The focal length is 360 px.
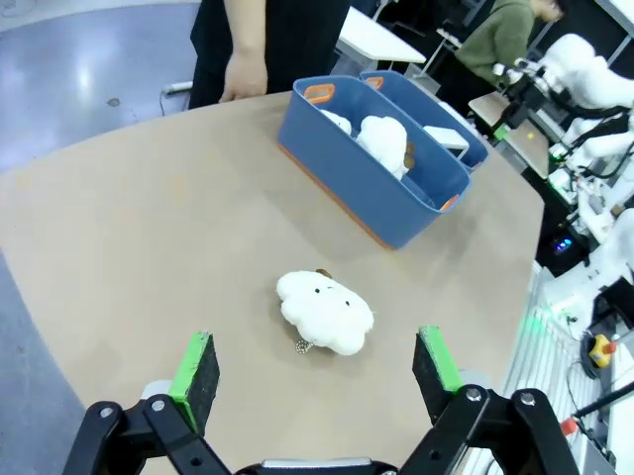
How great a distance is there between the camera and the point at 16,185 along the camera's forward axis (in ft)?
0.965

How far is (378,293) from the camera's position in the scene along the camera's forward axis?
1.430 ft

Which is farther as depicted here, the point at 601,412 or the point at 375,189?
the point at 601,412

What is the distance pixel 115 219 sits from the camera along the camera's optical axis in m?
0.335

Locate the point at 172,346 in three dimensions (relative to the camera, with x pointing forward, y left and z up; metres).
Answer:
(0.290, 0.126, -0.091)

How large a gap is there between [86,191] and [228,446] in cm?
29.8

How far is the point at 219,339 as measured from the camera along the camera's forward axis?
314 mm

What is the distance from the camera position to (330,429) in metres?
0.305

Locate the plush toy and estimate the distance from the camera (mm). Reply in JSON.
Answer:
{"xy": [326, 312], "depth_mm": 326}

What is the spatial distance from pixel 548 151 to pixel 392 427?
95.12 inches

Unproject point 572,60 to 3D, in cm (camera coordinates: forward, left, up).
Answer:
(57.6, -56.5, 40.3)

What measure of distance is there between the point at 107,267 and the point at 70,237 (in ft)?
0.174

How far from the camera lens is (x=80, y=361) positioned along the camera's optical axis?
0.242m

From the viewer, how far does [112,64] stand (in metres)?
1.732

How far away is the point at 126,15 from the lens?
2152 millimetres

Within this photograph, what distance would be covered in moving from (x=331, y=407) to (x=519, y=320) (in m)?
0.398

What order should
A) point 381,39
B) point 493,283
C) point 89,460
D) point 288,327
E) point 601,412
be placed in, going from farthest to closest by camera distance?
point 381,39
point 601,412
point 493,283
point 288,327
point 89,460

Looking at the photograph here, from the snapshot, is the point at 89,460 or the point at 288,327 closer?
the point at 89,460
